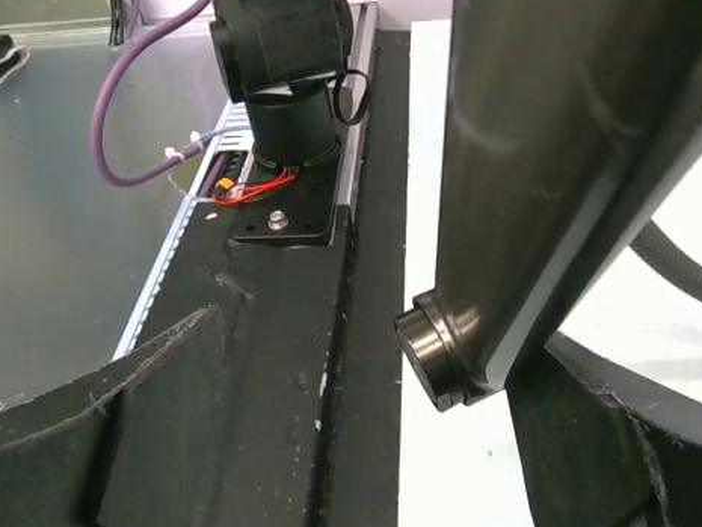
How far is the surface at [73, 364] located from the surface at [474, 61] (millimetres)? About 343 mm.
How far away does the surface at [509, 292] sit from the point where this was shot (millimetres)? About 87 mm.
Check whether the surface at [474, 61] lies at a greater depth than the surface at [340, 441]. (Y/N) N.
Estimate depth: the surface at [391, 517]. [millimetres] About 268 mm.
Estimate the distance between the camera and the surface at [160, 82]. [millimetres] About 598 mm.
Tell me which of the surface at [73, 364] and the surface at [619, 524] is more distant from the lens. The surface at [73, 364].
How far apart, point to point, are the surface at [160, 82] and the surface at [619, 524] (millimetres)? About 609 mm.
